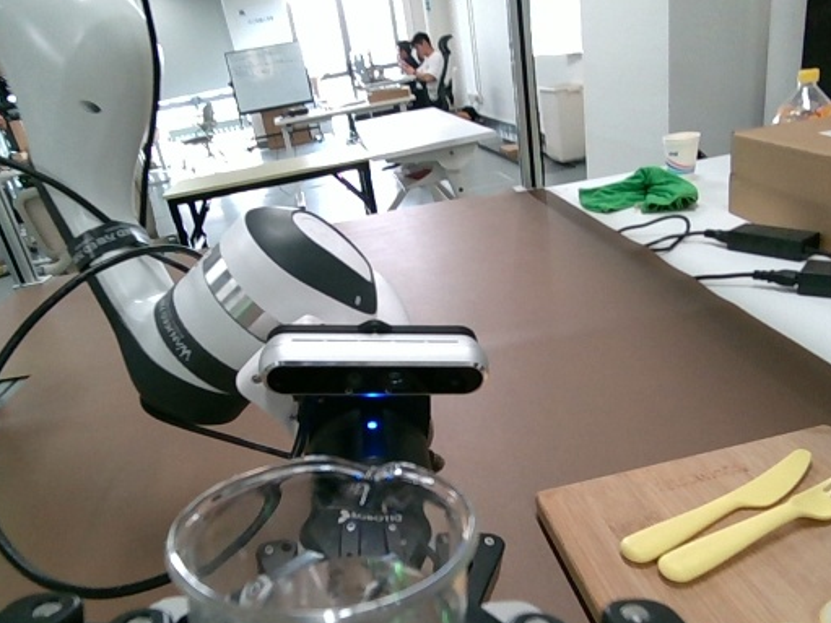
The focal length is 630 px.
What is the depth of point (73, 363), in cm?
90.7
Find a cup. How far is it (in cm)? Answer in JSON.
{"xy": [321, 596], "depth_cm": 13.6}
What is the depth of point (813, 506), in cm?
40.2
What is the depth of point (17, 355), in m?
0.975
